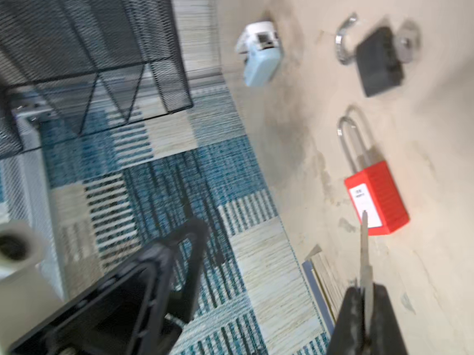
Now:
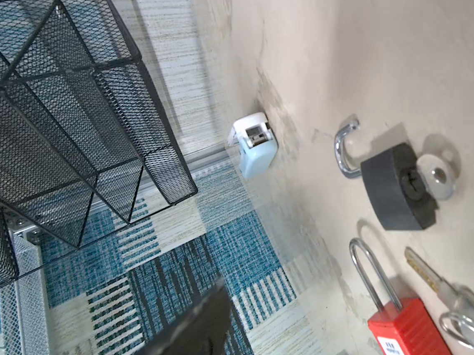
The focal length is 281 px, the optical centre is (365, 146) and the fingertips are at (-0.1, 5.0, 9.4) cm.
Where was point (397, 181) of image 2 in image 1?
[380, 52]
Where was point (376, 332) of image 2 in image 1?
[349, 185]
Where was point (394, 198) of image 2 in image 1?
[377, 64]
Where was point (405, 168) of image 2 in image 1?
[386, 43]
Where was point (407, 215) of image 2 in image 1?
[384, 74]
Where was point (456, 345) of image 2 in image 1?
[404, 189]
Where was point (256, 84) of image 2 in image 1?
out of view
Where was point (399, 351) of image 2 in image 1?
[365, 192]
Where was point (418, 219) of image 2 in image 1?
[391, 79]
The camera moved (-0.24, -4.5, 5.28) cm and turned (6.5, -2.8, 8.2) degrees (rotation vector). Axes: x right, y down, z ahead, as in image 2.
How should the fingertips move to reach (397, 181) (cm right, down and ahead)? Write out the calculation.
In image 1: (380, 52)
Lens distortion: small, but non-square pixels can throw off triangulation
Estimated depth ≈ 10.5 cm
Right of the camera = (x − centre x) × depth ÷ focal length = (397 − 365) × 10.5 ÷ 281 = 1.2 cm
Down from the camera = (y − centre y) × depth ÷ focal length = (181 − 146) × 10.5 ÷ 281 = 1.3 cm
From the fingertips = (right, down, depth) − fingertips = (1.2, 1.3, 10.5) − (-0.1, 5.0, 9.4) = (1.3, -3.7, 1.1) cm
Between the fingers? no
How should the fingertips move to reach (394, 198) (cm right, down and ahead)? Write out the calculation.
In image 1: (377, 64)
Lens distortion: small, but non-square pixels can throw off triangulation
Estimated depth ≈ 10.9 cm
Right of the camera = (x − centre x) × depth ÷ focal length = (394 − 365) × 10.9 ÷ 281 = 1.1 cm
Down from the camera = (y − centre y) × depth ÷ focal length = (198 − 146) × 10.9 ÷ 281 = 2.0 cm
From the fingertips = (right, down, depth) − fingertips = (1.1, 2.0, 10.9) − (-0.1, 5.0, 9.4) = (1.2, -3.0, 1.5) cm
Between the fingers? no
